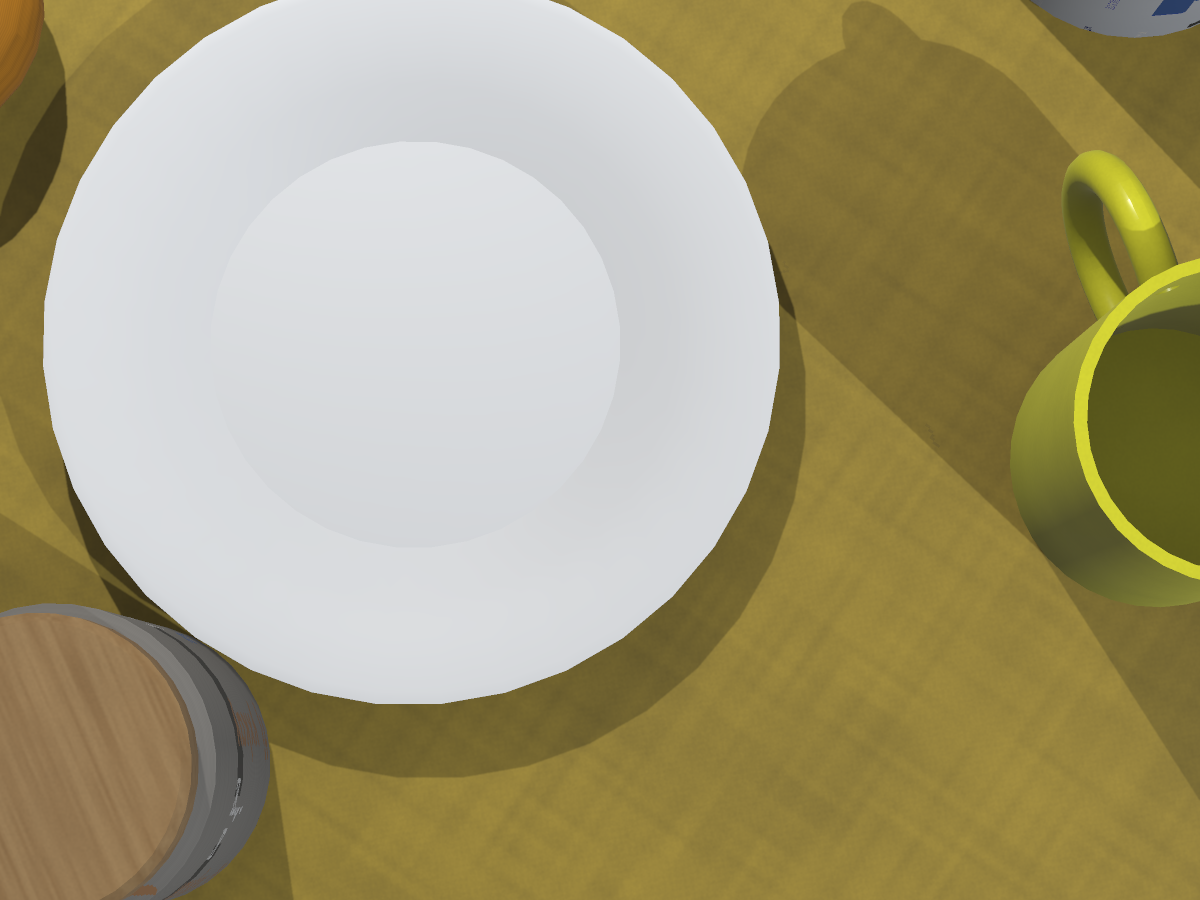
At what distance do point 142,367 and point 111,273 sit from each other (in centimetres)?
2.5

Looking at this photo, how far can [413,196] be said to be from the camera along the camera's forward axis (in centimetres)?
76.0

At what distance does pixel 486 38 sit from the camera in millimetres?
752

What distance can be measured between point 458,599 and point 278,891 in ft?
0.28

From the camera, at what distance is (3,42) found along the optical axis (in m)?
0.72

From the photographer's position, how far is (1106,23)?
0.75 m

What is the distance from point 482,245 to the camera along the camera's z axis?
75.8 centimetres

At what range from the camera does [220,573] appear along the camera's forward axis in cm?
74.0

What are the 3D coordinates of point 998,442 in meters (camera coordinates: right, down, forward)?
(0.102, -0.002, 0.757)

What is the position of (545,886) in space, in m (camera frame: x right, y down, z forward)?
(-0.014, 0.110, 0.746)

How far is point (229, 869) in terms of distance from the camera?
74.6 cm

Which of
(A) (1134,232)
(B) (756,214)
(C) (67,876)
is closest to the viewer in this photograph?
(C) (67,876)

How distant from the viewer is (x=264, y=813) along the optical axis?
0.75 metres

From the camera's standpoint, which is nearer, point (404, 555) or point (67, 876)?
point (67, 876)

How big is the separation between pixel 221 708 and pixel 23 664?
0.198ft

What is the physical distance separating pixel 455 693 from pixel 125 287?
0.13 m

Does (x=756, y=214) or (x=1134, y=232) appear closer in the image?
(x=1134, y=232)

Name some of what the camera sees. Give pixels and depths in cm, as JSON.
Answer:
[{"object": "plate", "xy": [411, 343], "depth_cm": 75.6}]
